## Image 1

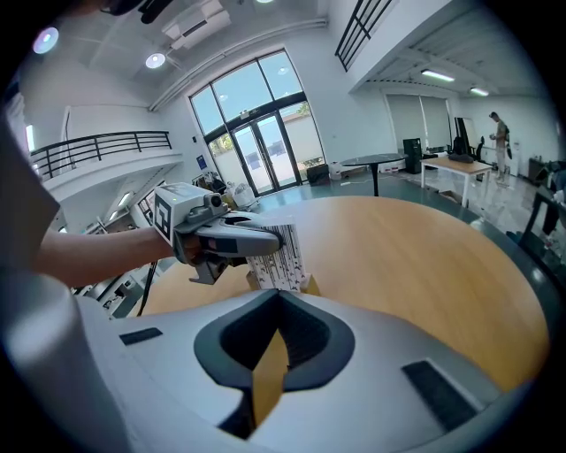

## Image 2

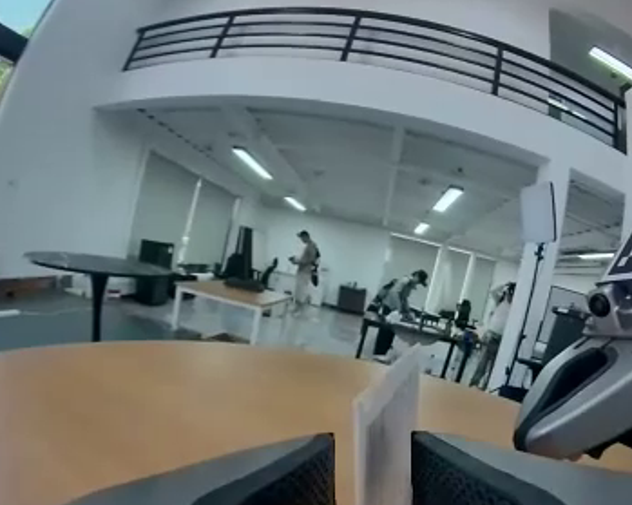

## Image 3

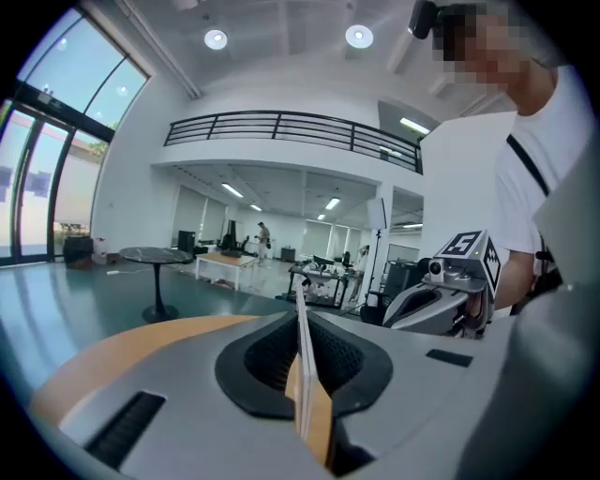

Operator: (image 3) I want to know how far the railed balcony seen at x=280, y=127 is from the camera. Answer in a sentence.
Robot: The railed balcony seen at x=280, y=127 appears at a camera distance of 7.3 ft.
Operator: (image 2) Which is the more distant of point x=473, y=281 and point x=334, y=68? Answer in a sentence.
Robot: Between point x=473, y=281 and point x=334, y=68, the one lying at greater depth is point x=473, y=281.
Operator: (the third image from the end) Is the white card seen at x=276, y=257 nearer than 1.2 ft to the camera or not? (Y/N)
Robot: Y
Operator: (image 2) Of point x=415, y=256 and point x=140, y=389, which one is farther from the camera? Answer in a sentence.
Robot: Of point x=140, y=389 and point x=415, y=256, the one farther from the camera is point x=415, y=256.
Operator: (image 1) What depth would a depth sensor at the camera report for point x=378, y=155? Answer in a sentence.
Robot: The distance from the camera to point x=378, y=155 is 4.2 ft.
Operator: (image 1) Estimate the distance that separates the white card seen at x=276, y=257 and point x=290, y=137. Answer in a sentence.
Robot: The actual distance between the white card seen at x=276, y=257 and point x=290, y=137 is close to 13.7 ft.
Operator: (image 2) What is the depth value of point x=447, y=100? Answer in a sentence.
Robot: The depth of point x=447, y=100 is 6.7 ft.
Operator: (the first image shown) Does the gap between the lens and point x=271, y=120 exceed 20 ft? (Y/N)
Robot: N
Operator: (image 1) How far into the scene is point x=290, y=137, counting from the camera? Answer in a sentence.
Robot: Seen from the camera, point x=290, y=137 lies at a depth of 11.2 ft.
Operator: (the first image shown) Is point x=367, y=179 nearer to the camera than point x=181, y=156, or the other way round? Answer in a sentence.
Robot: Comparing how far point x=181, y=156 and point x=367, y=179 are from the camera, the nearer is point x=367, y=179.
